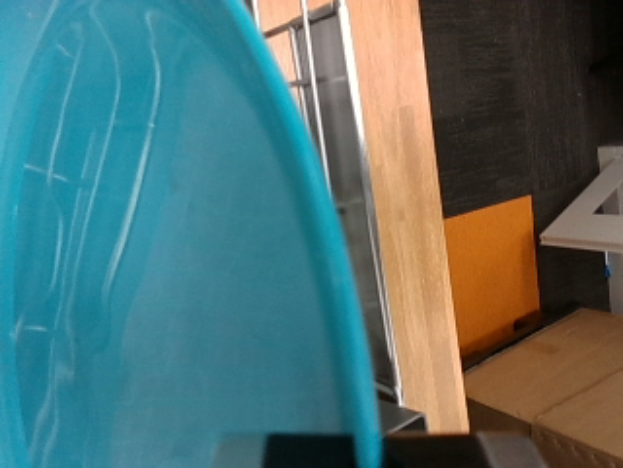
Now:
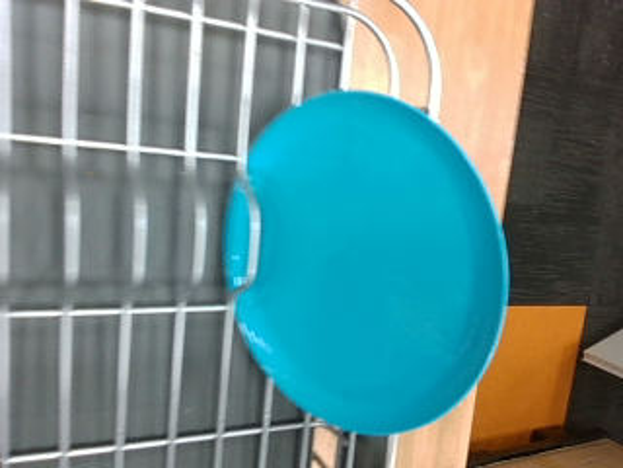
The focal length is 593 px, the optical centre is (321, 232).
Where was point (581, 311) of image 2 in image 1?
[527, 200]
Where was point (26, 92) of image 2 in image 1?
out of view
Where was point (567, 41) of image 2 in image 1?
out of view
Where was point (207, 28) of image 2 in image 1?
out of view
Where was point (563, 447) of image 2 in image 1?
[544, 327]
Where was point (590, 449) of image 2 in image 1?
[569, 322]
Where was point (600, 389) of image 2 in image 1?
[563, 267]
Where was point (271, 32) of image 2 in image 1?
out of view
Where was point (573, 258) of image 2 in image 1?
[507, 154]
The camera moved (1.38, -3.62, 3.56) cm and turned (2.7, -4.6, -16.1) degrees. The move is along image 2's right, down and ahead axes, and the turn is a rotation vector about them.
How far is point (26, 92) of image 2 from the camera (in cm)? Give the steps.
Match in image 1: out of view, so can't triangulate
Estimated depth ~ 31.1 cm
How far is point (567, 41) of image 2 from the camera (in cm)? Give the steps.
Match in image 1: out of view, so can't triangulate
Estimated depth ~ 142.3 cm
